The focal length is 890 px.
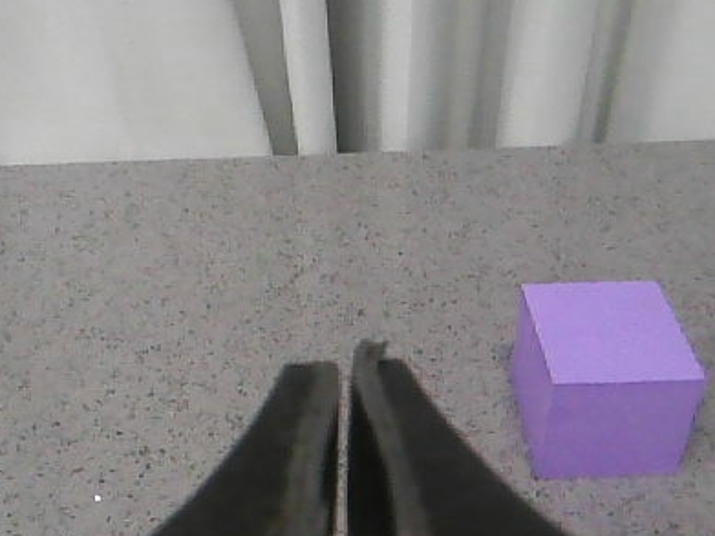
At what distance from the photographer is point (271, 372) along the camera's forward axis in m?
0.449

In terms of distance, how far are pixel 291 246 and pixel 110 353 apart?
124mm

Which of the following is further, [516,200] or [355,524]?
[516,200]

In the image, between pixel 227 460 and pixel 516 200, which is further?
pixel 516 200

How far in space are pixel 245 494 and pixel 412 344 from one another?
15.17 inches

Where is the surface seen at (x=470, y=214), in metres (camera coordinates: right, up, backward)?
(0.070, 0.033, -0.551)

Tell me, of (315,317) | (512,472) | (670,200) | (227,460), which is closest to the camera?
(227,460)

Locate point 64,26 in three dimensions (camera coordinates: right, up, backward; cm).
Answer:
(-18.2, 15.0, -54.9)

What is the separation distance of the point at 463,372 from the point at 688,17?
29.9cm

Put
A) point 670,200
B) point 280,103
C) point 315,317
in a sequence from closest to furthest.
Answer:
point 315,317 < point 670,200 < point 280,103

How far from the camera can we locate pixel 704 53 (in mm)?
590

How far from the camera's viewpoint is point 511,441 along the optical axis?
16.23 inches

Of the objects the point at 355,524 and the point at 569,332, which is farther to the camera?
the point at 569,332

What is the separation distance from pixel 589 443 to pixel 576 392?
3.3cm

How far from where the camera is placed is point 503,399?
43.2 centimetres

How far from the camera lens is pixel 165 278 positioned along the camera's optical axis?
50.6 centimetres

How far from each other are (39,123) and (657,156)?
41.2cm

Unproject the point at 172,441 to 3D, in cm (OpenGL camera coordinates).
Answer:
(-8.5, -7.9, -41.6)

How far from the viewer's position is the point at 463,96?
2.091ft

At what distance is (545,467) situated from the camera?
39.1cm

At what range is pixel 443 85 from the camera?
618 millimetres

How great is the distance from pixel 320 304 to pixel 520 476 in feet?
0.479

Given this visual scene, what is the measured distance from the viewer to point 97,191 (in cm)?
57.4
